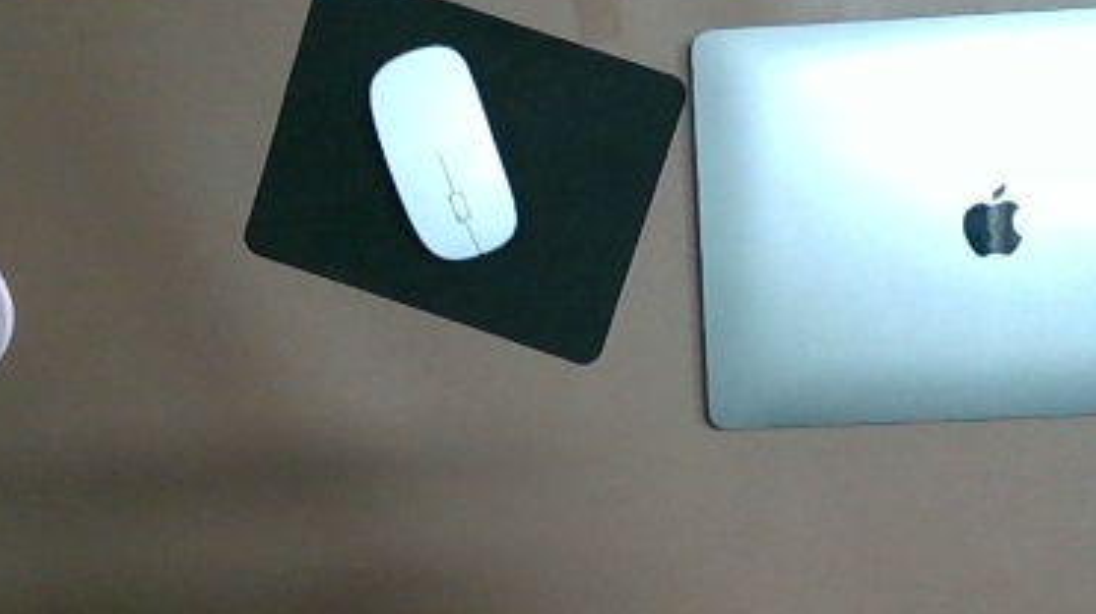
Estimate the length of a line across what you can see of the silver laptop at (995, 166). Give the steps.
Physical size ≈ 20.8 cm
Endpoints: (988, 16), (1007, 414)
Size in the image = √((1007 - 988)² + (414 - 16)²) = 398 px
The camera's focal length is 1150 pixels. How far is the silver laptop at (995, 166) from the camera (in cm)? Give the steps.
Distance from the camera = focal length × physical size / size in the image = 1150 × 20.8 / 398 = 60.1 cm
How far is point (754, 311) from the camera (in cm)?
61.4
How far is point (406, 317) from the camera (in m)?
0.632
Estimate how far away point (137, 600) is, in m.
0.665
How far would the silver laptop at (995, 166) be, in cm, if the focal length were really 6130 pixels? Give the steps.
Distance from the camera = focal length × physical size / size in the image = 6130 × 20.8 / 398 = 320.4 cm
